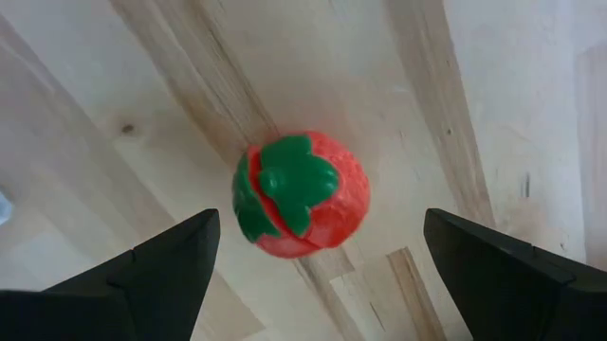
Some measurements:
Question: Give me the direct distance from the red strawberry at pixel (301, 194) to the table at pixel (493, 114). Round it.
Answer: 9 centimeters

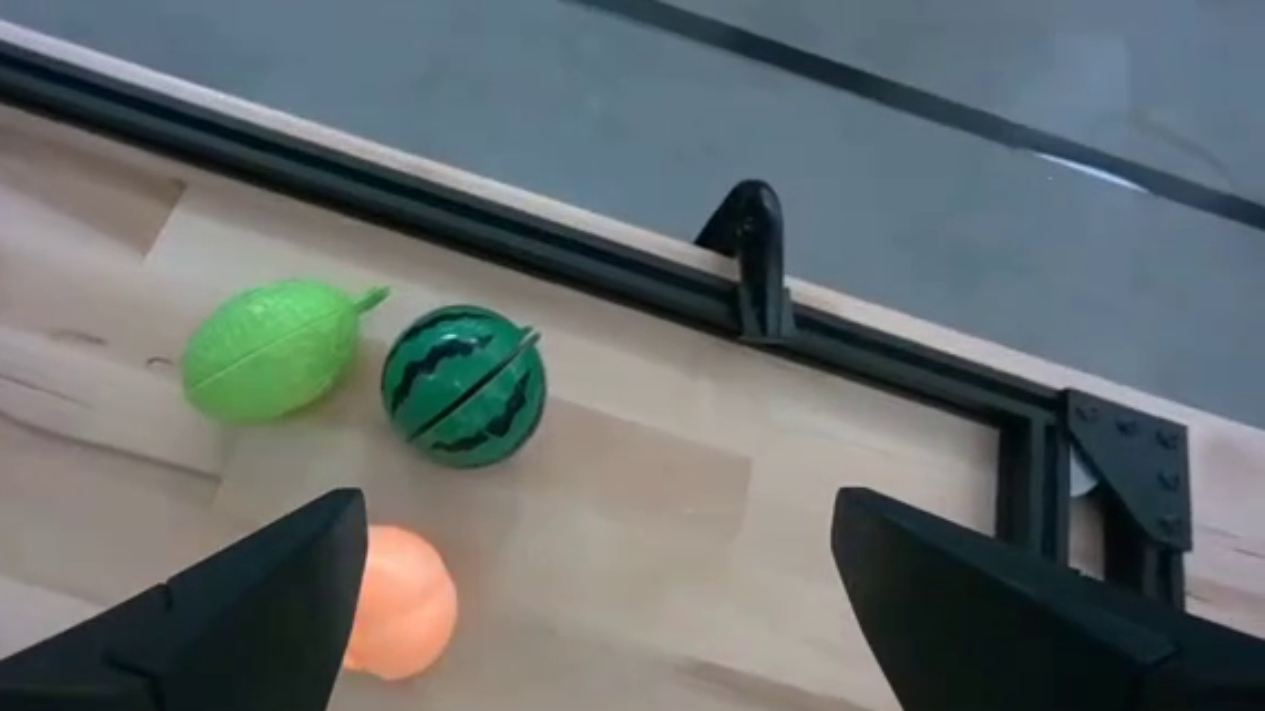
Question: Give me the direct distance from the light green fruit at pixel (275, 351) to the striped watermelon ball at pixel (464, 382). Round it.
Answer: 7 centimeters

